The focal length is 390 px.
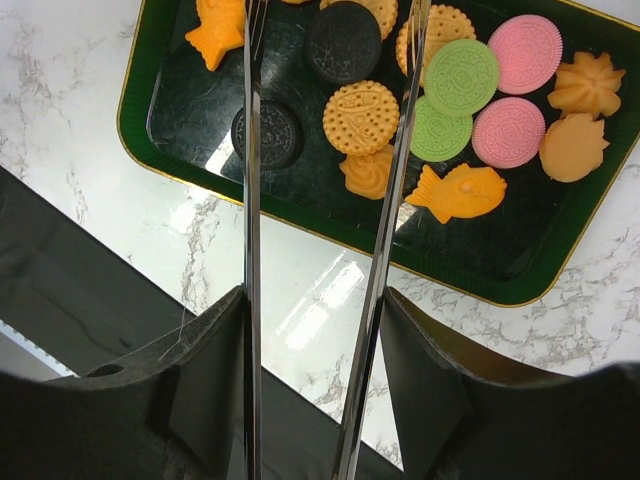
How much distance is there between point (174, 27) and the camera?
26.2 cm

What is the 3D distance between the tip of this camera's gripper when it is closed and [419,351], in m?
0.066

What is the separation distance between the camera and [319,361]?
31.6cm

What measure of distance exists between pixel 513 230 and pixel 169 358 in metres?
0.255

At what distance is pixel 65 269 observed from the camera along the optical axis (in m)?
0.317

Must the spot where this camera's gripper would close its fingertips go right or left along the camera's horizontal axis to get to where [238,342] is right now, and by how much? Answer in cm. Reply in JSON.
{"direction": "left", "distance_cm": 2.3}

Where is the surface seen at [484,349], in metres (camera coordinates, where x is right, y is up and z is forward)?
(0.037, -0.024, 0.086)

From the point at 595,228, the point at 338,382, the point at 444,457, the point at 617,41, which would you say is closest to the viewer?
the point at 444,457

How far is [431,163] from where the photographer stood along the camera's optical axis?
10.34 inches

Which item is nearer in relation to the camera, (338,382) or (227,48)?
(227,48)

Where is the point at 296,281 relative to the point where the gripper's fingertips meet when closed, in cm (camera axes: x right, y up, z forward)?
(-1.5, -1.0, 15.3)

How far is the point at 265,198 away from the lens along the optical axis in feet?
0.913

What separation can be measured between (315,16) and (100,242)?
0.766 feet

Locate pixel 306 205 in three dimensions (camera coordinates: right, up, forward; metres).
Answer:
(-0.008, 0.026, 0.282)

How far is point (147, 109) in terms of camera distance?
0.905 feet

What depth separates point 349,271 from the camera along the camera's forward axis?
29.5 centimetres

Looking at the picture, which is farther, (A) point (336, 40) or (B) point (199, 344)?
(A) point (336, 40)

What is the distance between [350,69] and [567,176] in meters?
0.152

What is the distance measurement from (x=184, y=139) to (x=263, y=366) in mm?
189

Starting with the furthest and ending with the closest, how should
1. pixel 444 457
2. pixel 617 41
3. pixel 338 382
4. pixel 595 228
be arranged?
pixel 338 382, pixel 595 228, pixel 617 41, pixel 444 457

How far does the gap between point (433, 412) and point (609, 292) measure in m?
0.273

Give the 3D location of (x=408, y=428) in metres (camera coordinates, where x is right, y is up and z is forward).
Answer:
(0.023, -0.048, 0.100)

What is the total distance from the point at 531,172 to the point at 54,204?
356 mm

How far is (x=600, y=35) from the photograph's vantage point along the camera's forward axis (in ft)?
0.754

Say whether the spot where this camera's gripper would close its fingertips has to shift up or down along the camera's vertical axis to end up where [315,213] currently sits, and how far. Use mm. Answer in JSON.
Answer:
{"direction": "up", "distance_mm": 40}

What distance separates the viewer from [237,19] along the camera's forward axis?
0.799 ft

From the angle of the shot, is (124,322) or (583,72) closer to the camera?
(583,72)
